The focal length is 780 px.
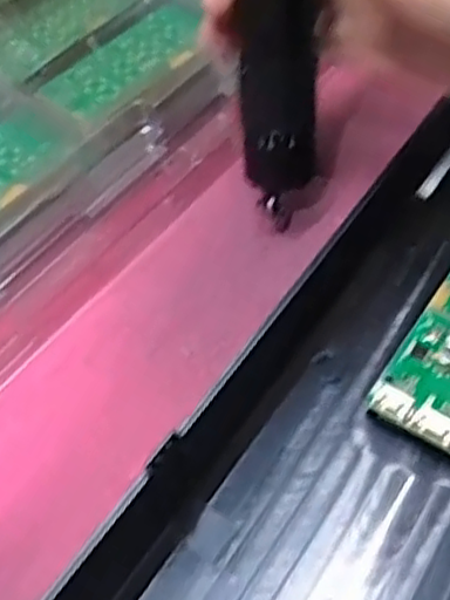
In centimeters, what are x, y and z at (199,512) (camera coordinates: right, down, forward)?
(-0.9, 7.5, 29.6)

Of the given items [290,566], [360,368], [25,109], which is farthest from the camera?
[25,109]

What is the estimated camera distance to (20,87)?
0.387 meters

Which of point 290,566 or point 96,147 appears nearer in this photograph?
point 290,566

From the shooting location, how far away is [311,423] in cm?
31.2

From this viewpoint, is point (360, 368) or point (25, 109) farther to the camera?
point (25, 109)

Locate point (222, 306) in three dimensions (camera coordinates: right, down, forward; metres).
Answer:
(-0.001, 0.002, 0.357)

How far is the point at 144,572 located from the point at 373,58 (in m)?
0.220

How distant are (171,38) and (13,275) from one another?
0.159 meters

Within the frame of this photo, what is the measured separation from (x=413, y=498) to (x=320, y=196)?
15.8 cm

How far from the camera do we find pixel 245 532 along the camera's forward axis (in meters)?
0.290

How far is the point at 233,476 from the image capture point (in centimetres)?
30.2

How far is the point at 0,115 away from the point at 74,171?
6.3cm

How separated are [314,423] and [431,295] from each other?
79mm

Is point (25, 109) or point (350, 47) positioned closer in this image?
point (350, 47)

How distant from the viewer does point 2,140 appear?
14.46 inches

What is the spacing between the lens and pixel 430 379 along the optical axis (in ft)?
1.007

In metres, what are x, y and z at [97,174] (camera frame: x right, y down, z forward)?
(-0.057, -0.058, 0.351)

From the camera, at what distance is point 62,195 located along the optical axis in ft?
1.123

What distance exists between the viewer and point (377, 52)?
322mm

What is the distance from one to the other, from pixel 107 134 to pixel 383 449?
0.591 ft

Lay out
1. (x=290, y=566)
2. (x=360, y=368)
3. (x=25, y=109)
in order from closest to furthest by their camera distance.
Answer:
1. (x=290, y=566)
2. (x=360, y=368)
3. (x=25, y=109)

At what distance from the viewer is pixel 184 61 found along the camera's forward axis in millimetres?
380
